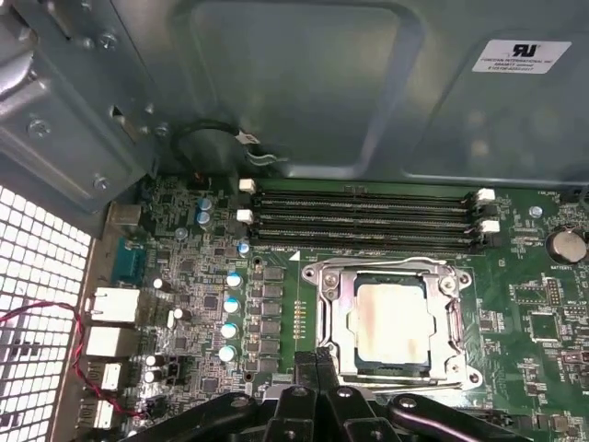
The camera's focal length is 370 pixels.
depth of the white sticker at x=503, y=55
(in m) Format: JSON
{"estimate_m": 0.140}

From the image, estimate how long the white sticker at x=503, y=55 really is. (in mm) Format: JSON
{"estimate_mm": 30}

